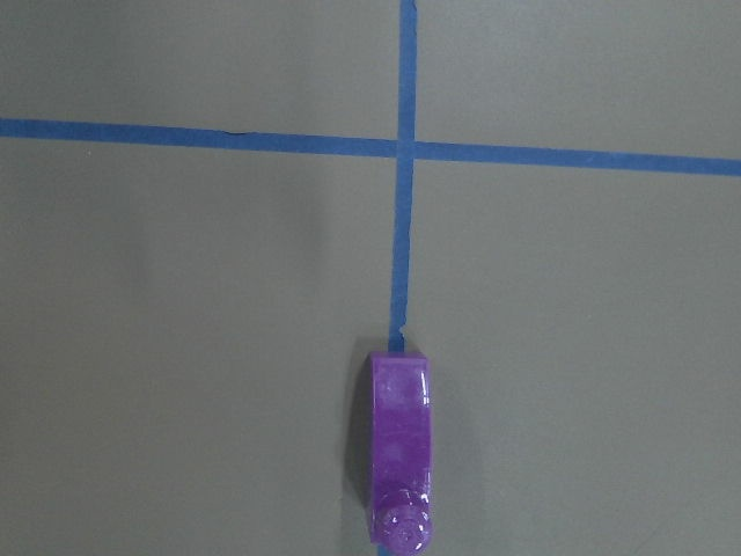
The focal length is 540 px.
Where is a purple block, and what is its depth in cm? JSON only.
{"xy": [402, 411], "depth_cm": 28.3}
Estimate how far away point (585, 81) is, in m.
0.314
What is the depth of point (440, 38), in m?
0.306
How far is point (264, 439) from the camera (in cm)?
31.0
